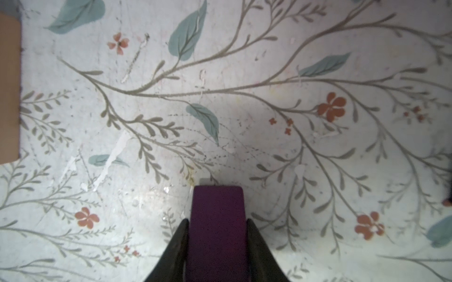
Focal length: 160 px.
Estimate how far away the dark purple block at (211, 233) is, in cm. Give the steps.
Real size ~ 2.9 cm
Edges: (188, 233), (246, 233)
Size in pixels = 246 - 188 = 58 px
Depth = focal length * real size / size in pixels = 160 * 2.9 / 58 = 8.0 cm
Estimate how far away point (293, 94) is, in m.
0.091
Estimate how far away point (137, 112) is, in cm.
9.3
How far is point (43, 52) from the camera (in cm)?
8.9
